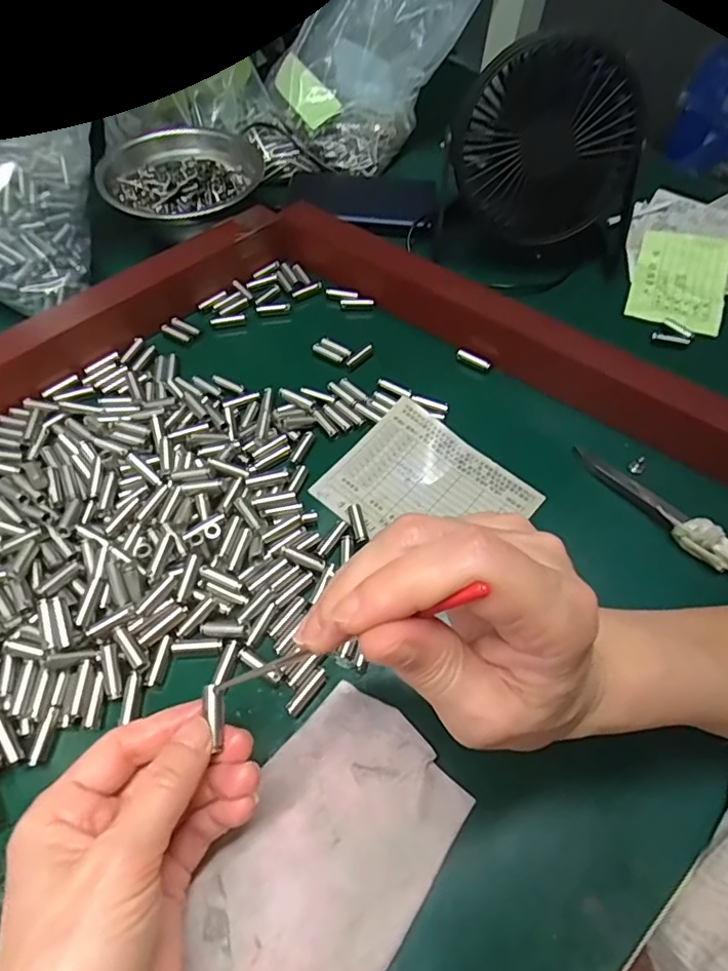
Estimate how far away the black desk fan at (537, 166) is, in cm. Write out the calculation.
Opposite edges: (539, 30), (539, 252)
Actual size ≈ 16.3 cm
Size in pixels = 252 − 30 = 222 px
Focal length ≈ 570 px
Distance = focal length × actual size ÷ size in pixels = 570 × 16.3 ÷ 222 = 41.9 cm
